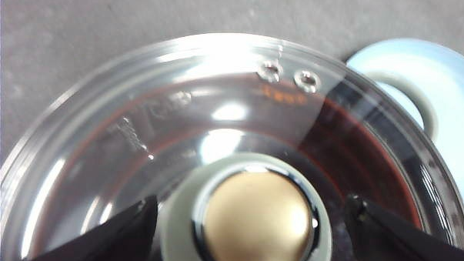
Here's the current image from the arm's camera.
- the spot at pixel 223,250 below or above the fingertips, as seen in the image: below
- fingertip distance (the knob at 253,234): 2.2 cm
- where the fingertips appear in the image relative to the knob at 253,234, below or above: above
